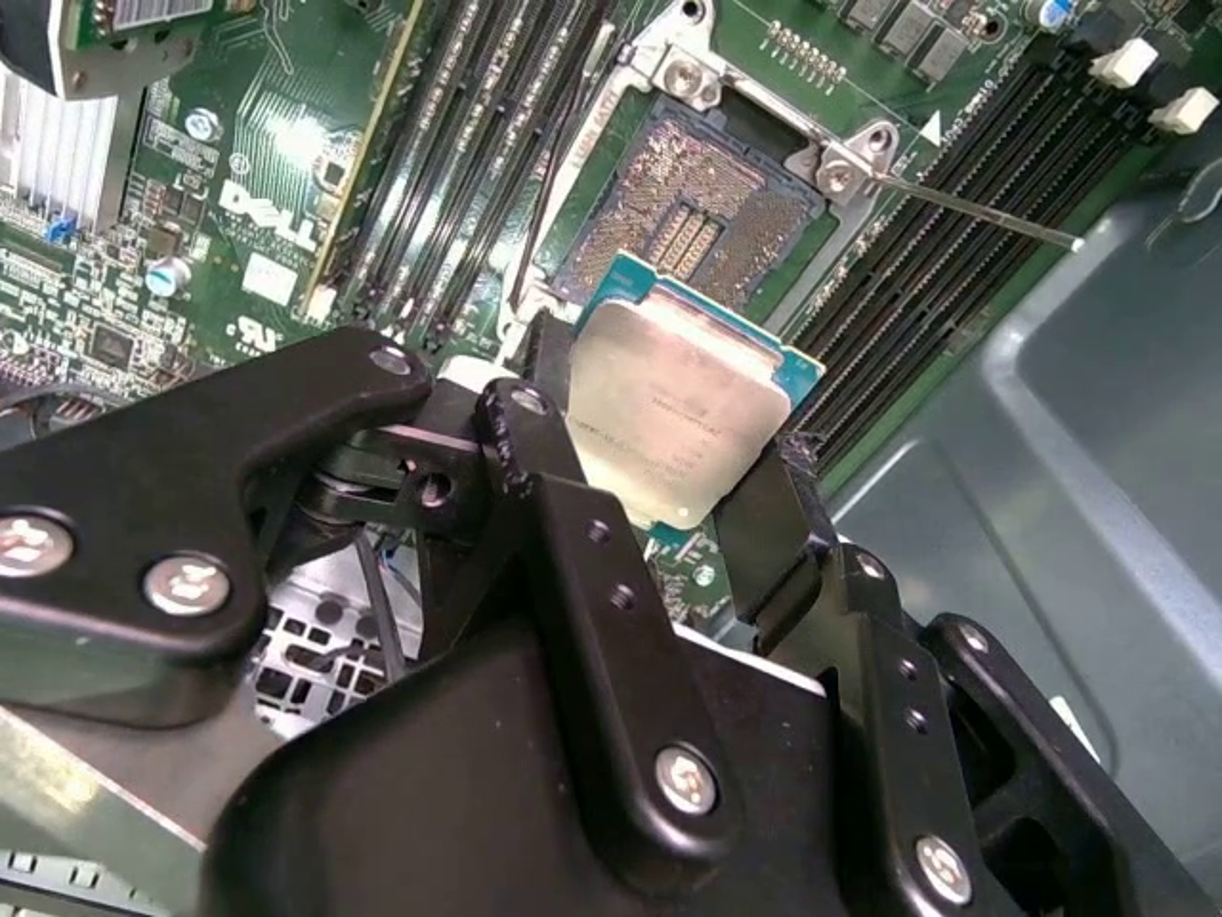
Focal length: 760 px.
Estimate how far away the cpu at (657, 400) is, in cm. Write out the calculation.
Physical span ≈ 4.3 cm
Endpoints: (572, 349), (757, 460)
Apparent span = √((757 − 572)² + (460 − 349)²) = 216 px
Distance = focal length × physical span ÷ apparent span = 760 × 4.3 ÷ 216 = 15.1 cm
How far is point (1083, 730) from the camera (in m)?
0.15
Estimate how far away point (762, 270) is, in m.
0.20
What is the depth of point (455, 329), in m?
0.22
